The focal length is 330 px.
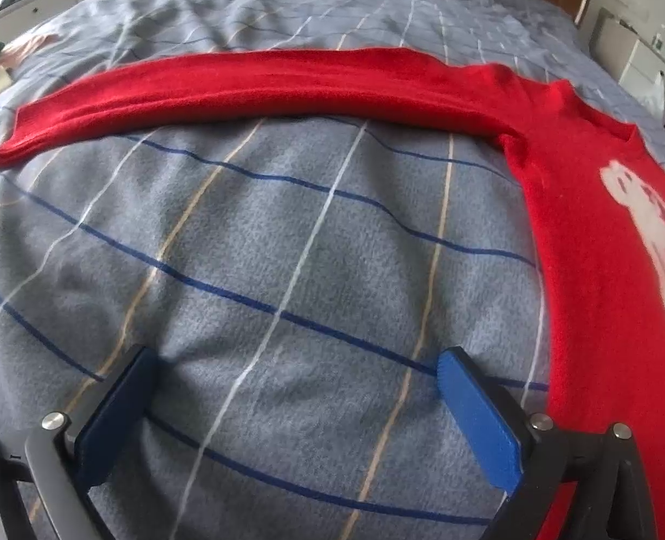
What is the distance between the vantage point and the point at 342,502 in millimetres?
78

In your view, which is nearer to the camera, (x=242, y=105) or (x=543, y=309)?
(x=543, y=309)

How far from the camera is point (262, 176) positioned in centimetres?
13.2

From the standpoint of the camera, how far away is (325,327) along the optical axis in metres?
0.103

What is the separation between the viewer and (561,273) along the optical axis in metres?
0.122

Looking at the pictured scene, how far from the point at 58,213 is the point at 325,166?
0.404 feet

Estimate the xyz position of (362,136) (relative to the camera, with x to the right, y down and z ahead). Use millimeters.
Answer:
(16, -65, 156)

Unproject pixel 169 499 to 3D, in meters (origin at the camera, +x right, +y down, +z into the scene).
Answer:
(-0.044, 0.067, 0.070)

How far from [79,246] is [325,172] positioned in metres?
0.107

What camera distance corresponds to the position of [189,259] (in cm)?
10.7

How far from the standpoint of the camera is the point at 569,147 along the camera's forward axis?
199 mm

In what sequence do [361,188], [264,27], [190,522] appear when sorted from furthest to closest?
[264,27] → [361,188] → [190,522]

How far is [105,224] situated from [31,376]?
68mm

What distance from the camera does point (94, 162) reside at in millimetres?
126

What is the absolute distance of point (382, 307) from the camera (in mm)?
109

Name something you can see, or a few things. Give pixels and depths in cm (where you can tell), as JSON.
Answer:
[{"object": "red sweater", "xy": [612, 233]}, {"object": "grey checked bed cover", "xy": [276, 243], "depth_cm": 11.7}]

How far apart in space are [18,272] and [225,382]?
0.098 m

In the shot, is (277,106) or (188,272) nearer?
(188,272)
